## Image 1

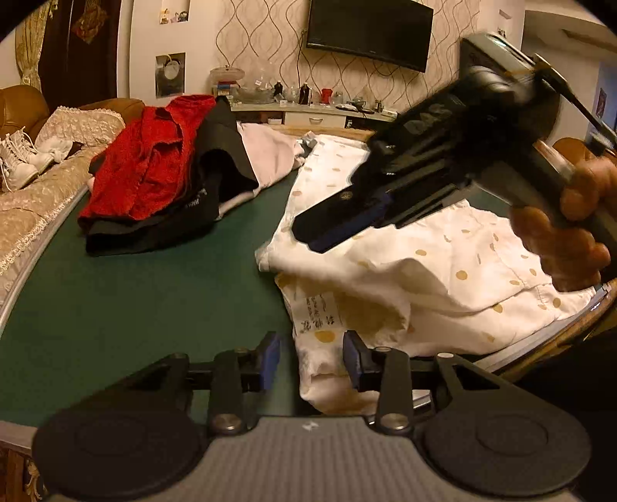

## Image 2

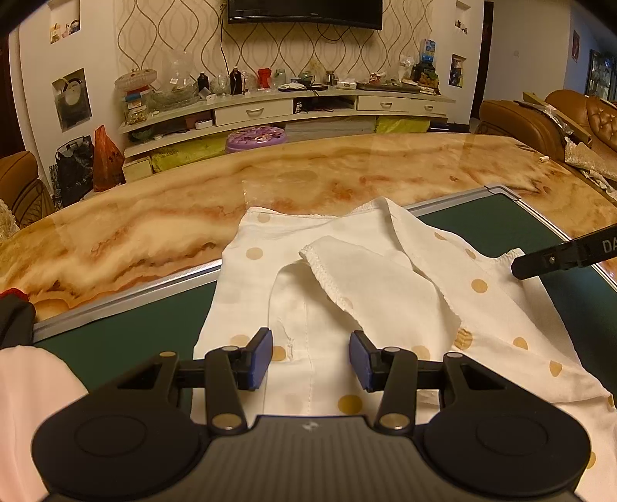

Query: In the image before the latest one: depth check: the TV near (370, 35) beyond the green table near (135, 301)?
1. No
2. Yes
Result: 2. Yes
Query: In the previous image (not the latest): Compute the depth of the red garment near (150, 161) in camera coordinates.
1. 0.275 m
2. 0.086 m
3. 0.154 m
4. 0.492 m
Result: 1. 0.275 m
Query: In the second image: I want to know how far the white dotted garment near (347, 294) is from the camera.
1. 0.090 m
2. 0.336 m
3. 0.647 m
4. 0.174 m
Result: 4. 0.174 m
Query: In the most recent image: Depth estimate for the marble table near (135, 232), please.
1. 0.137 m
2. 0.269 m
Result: 2. 0.269 m
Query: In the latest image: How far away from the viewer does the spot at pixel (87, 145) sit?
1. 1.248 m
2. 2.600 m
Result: 1. 1.248 m
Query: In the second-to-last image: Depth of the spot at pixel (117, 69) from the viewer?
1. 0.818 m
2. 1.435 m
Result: 2. 1.435 m
